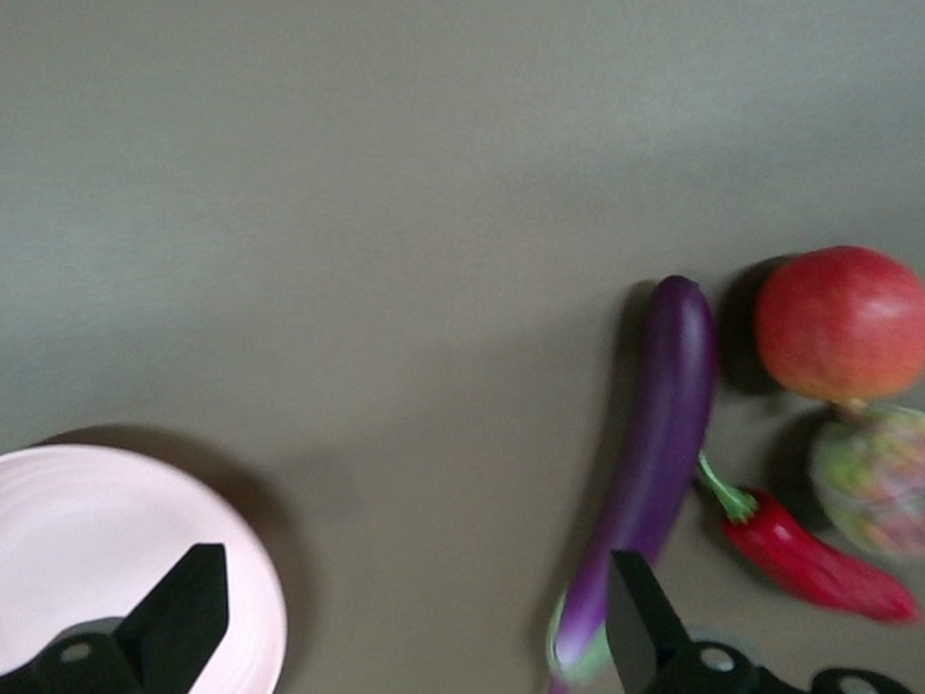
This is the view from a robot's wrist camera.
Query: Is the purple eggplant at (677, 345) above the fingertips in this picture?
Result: yes
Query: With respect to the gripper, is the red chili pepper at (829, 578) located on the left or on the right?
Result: right
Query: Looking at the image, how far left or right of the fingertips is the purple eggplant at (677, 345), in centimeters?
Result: 11.5 cm right
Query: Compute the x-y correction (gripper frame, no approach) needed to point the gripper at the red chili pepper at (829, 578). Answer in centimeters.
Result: 20.6 cm right, 7.7 cm down
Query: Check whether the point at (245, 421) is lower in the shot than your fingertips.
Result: no
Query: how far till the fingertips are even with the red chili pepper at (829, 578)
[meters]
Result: 0.169 m
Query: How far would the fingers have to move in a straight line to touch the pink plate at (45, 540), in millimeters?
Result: 267 mm
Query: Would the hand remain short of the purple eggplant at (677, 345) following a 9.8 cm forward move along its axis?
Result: yes
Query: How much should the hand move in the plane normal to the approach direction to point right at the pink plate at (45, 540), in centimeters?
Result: 20.4 cm left, 5.4 cm down
